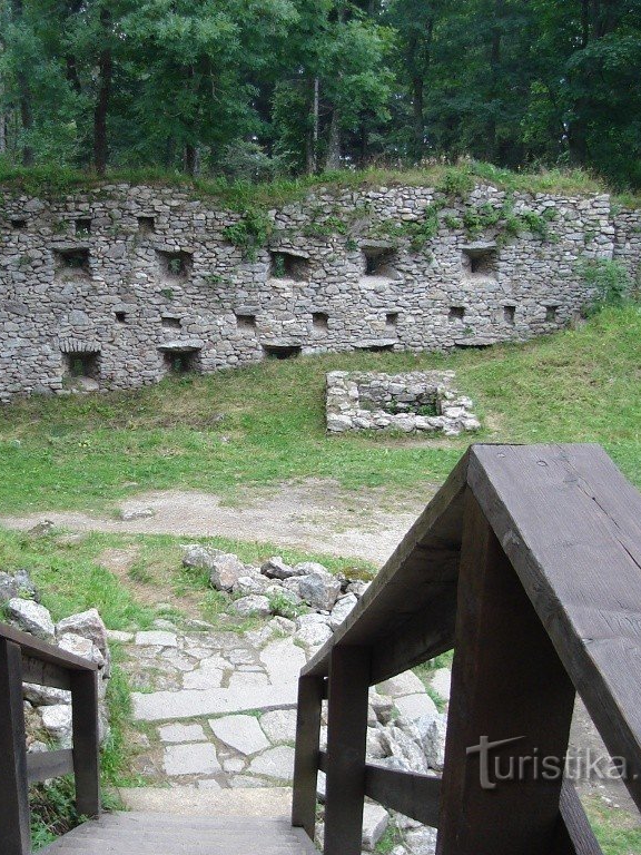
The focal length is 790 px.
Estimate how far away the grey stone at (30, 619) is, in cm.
409.4
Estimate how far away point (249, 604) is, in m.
5.359
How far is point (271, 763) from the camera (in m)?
3.785
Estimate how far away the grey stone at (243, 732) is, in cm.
400.8
